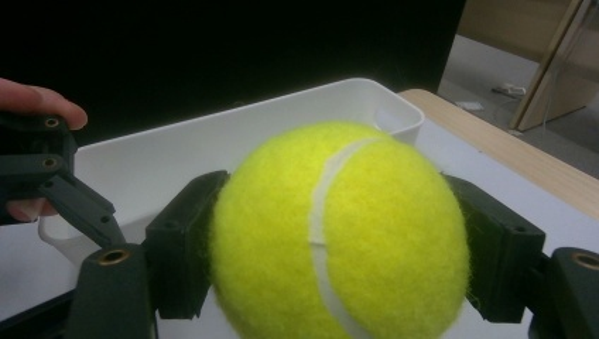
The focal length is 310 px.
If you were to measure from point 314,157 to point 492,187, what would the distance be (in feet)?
1.09

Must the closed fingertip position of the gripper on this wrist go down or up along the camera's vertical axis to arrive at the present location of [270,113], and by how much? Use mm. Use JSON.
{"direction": "up", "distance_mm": 58}

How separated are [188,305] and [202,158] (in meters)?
0.22

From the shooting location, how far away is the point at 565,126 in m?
1.58

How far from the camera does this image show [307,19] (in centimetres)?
109.6

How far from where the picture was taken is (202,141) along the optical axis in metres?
0.27

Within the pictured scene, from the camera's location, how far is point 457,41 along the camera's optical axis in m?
2.56

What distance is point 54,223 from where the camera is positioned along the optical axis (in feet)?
0.58

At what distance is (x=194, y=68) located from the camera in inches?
40.12

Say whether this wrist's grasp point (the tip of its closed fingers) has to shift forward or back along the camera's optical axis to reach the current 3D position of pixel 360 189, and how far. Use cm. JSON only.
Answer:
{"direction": "back", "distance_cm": 5.4}

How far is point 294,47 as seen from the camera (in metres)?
1.14

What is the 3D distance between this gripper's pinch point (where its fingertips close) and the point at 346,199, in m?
0.06

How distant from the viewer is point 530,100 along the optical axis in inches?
56.43

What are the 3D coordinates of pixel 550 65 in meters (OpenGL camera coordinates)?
(1.094, 0.451, -1.327)

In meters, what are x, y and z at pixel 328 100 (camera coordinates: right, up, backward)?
(0.029, 0.068, -0.304)

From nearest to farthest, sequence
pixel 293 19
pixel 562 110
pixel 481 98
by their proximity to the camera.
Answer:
pixel 293 19 → pixel 562 110 → pixel 481 98

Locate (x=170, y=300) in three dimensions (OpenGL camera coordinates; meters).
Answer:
(-0.028, -0.028, -0.065)

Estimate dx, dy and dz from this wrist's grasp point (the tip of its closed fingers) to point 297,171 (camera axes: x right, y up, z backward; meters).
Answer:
(-0.009, 0.006, 0.051)

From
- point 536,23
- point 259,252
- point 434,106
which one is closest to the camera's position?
point 259,252

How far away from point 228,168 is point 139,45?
0.82m

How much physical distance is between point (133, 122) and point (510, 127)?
5.705 feet

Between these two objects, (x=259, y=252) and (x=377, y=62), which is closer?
(x=259, y=252)

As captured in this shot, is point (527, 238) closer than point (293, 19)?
Yes

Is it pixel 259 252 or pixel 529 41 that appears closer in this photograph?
pixel 259 252

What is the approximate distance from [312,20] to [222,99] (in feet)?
1.44

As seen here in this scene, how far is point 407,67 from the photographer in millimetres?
1403

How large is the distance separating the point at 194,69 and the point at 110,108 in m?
0.29
